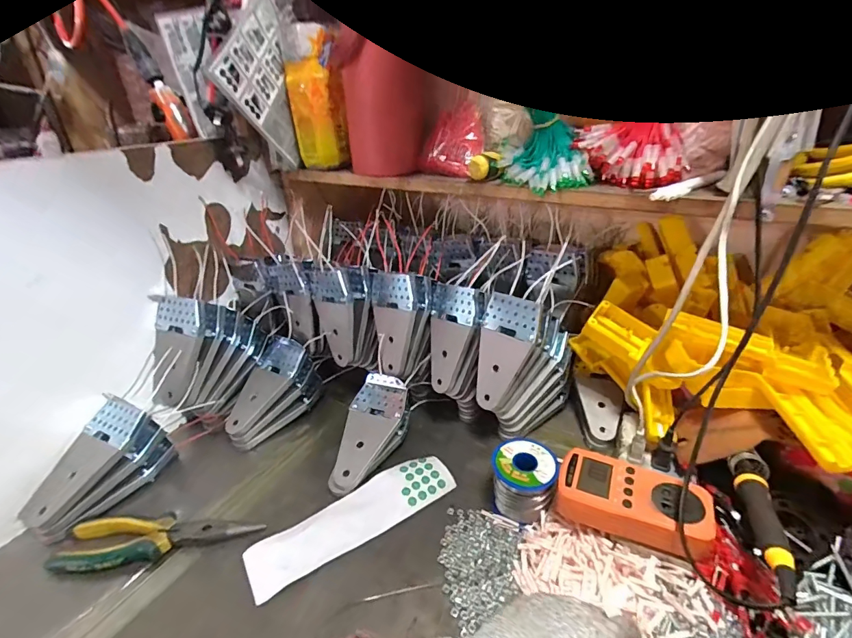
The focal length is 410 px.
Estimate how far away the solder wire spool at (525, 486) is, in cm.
43.8
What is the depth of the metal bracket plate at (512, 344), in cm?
48.7
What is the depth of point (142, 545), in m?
0.409
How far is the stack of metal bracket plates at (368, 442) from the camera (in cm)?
51.2
